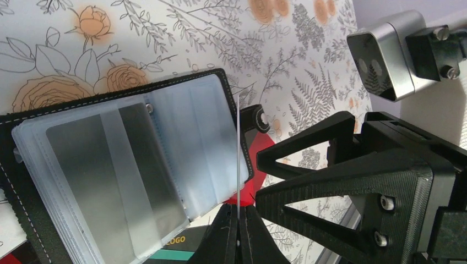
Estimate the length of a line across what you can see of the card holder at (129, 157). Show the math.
Real size ≈ 12.8 cm
Edge pixels: (43, 201), (236, 154)
Size in pixels = √((236 - 43)² + (201 - 154)²) = 199 px
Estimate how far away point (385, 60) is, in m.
0.12
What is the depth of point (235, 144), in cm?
20.2
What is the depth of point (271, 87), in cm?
25.8
